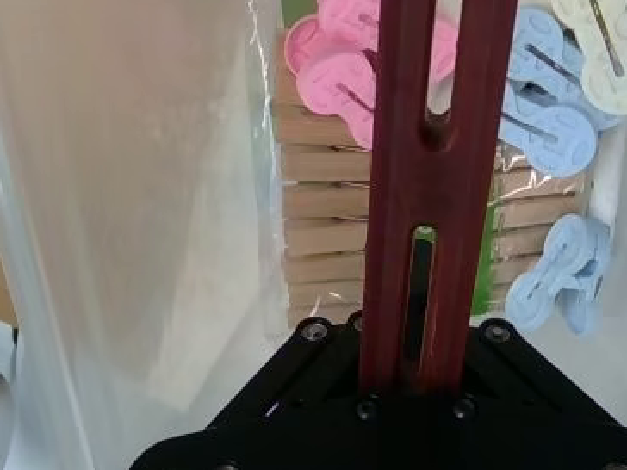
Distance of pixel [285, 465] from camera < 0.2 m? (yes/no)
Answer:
yes
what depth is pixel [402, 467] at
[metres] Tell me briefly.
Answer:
The depth of pixel [402, 467] is 0.115 m.
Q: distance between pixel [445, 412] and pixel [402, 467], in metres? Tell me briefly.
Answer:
The Euclidean distance from pixel [445, 412] to pixel [402, 467] measures 0.015 m.
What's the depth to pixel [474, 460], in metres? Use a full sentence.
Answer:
The distance from the camera to pixel [474, 460] comes out to 0.115 m.
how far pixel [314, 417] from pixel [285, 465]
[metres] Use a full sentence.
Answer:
Measured in 3D, the distance from pixel [314, 417] to pixel [285, 465] is 0.011 m.
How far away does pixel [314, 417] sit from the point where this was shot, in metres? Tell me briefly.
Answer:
The distance between the lens and pixel [314, 417] is 0.125 m.
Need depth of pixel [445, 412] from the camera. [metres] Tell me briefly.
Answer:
The camera sees pixel [445, 412] at a depth of 0.124 m.
